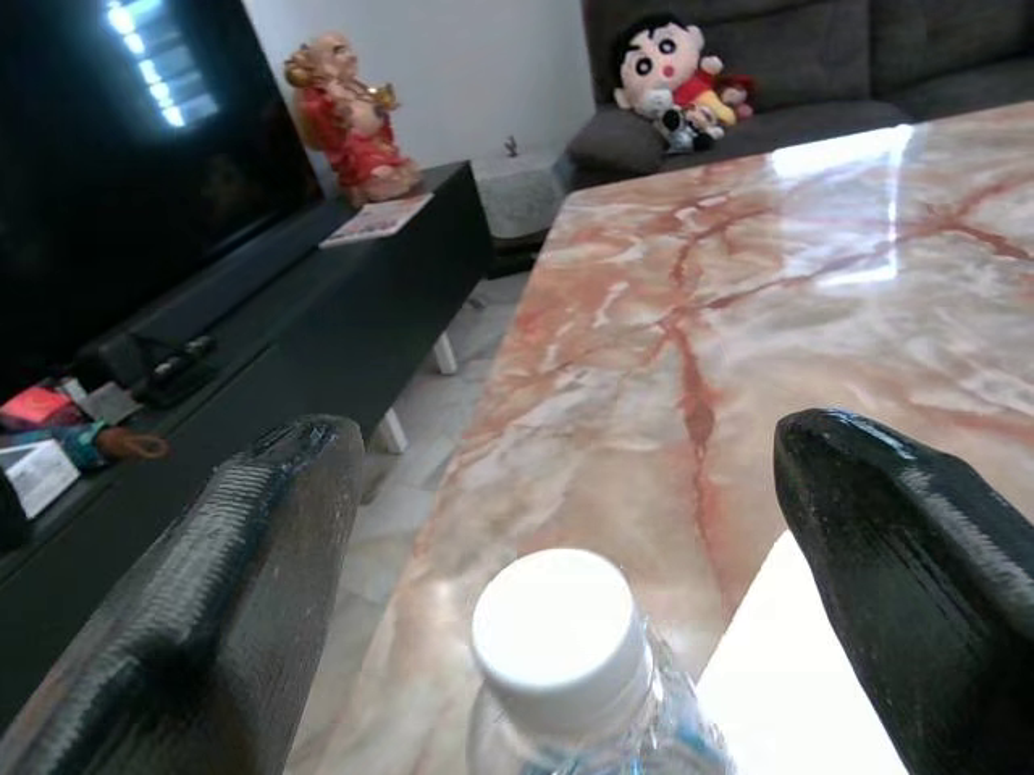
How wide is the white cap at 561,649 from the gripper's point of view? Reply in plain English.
The width of the white cap at 561,649 is 2.8 cm.
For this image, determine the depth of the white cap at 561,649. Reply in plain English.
The range from the camera to the white cap at 561,649 is 10.7 cm.
